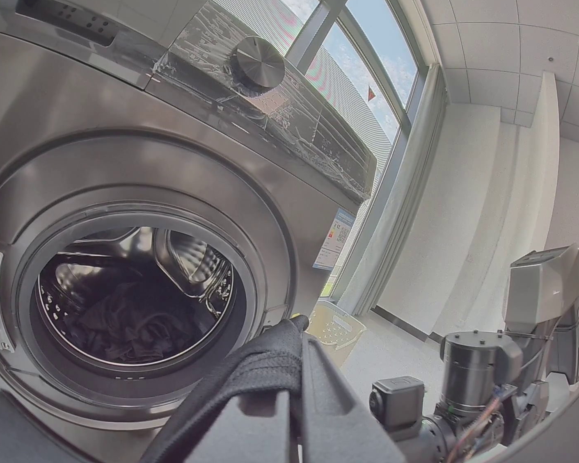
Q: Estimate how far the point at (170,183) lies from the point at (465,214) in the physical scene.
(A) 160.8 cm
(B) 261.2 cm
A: (B)
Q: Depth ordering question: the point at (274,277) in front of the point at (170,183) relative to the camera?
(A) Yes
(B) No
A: (B)
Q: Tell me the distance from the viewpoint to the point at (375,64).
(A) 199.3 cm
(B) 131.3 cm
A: (B)
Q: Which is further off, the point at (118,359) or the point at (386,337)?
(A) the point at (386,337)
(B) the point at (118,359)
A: (A)
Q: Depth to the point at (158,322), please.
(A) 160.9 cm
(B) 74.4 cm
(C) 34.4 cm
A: (C)
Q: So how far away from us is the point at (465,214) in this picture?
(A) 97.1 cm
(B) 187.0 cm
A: (B)
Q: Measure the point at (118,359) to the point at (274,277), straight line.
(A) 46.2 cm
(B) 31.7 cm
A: (B)
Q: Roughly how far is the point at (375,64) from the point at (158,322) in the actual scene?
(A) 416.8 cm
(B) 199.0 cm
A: (B)
